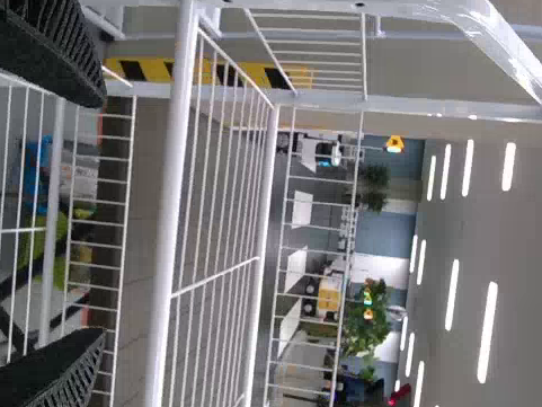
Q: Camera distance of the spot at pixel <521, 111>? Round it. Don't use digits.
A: Forty-five centimetres
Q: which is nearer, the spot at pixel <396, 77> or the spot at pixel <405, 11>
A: The spot at pixel <405, 11>
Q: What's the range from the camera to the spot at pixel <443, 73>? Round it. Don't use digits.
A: One hundred forty-two centimetres
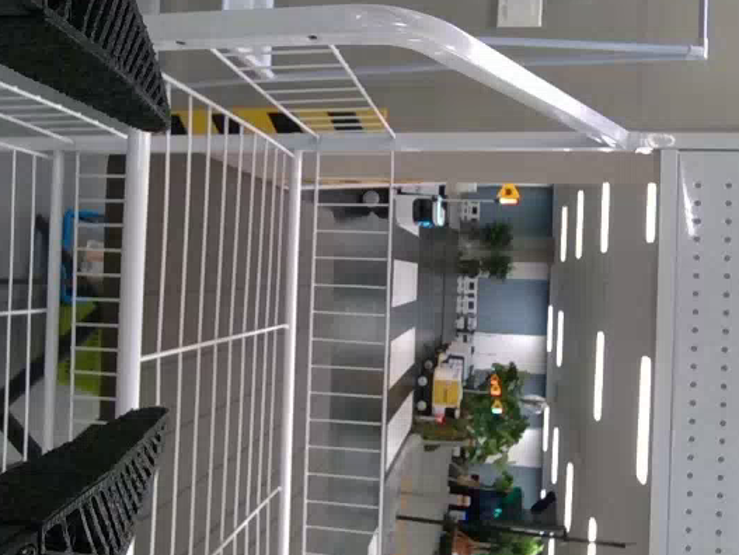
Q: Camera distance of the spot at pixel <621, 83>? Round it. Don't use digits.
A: One hundred forty-one centimetres
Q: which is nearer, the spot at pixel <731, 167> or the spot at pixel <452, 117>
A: The spot at pixel <731, 167>
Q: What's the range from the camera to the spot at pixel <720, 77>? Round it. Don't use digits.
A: One hundred thirty-six centimetres
